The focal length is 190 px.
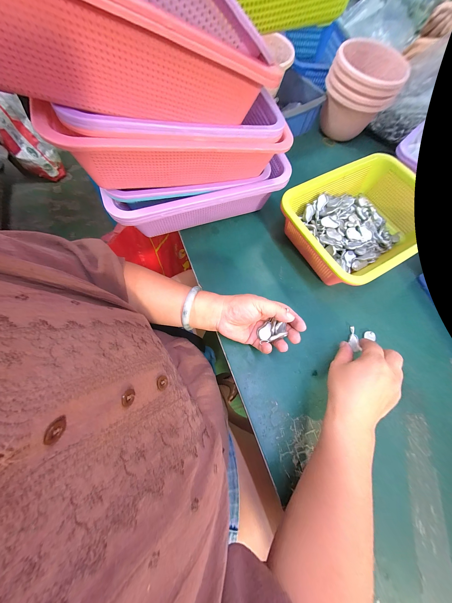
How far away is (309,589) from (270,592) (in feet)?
0.107

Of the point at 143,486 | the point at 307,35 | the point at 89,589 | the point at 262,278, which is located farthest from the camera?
the point at 307,35

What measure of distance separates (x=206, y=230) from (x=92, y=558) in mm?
394

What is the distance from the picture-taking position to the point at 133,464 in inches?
5.31

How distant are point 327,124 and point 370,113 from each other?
87 mm

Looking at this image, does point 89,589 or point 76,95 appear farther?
point 76,95

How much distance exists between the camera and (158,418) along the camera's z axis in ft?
0.537

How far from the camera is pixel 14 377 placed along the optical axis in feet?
0.369

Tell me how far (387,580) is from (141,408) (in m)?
0.361

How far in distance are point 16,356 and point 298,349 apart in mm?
318

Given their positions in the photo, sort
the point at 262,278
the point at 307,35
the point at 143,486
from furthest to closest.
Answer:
the point at 307,35
the point at 262,278
the point at 143,486

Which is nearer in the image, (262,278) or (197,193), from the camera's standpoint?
(197,193)

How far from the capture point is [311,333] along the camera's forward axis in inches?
12.76

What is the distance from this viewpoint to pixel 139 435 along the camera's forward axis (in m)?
0.148

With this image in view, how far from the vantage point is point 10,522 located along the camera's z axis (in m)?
0.090

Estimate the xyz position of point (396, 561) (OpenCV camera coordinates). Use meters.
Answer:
(0.207, 0.315, 0.231)

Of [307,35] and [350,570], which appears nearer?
[350,570]

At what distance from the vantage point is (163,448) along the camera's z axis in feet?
0.497

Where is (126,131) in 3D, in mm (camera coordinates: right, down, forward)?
(-103, -175, 197)

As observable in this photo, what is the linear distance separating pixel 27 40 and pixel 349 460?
0.442m

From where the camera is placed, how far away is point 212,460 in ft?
0.567

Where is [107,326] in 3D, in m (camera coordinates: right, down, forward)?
(-0.105, 0.022, 0.170)

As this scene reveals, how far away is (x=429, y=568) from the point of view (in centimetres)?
22.9
